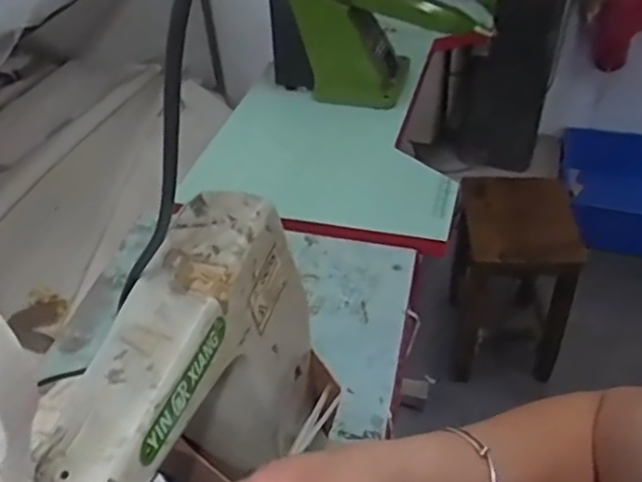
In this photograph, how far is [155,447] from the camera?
13.98 inches

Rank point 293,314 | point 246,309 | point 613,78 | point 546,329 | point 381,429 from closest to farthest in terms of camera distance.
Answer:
point 246,309 < point 293,314 < point 381,429 < point 546,329 < point 613,78

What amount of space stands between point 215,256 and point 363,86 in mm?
984

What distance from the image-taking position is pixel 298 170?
1.26 metres

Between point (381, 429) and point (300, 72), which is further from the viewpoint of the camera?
point (300, 72)

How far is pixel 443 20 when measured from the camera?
1.16 m

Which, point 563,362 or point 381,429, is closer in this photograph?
point 381,429

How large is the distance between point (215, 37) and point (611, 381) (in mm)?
1665

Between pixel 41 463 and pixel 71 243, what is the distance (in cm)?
146.5

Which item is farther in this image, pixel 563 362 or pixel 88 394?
pixel 563 362

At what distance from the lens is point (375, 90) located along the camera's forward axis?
1.35m

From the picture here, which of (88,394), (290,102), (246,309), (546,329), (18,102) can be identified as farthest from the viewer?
(18,102)

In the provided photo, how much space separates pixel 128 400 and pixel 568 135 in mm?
1969

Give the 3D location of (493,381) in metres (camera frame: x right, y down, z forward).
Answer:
(0.436, 0.356, 1.569)

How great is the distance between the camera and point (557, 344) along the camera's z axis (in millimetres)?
1471

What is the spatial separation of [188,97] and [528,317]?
135.6 cm

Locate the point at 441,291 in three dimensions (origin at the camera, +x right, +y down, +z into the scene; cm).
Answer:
(27.5, 11.6, 141.8)

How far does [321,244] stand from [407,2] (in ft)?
1.76

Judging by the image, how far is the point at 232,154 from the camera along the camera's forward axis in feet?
4.22

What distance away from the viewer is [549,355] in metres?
1.50

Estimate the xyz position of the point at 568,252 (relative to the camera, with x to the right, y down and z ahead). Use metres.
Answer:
(0.541, 0.025, 1.356)

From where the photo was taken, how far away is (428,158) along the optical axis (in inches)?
83.11

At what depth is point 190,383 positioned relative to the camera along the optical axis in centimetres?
38.3
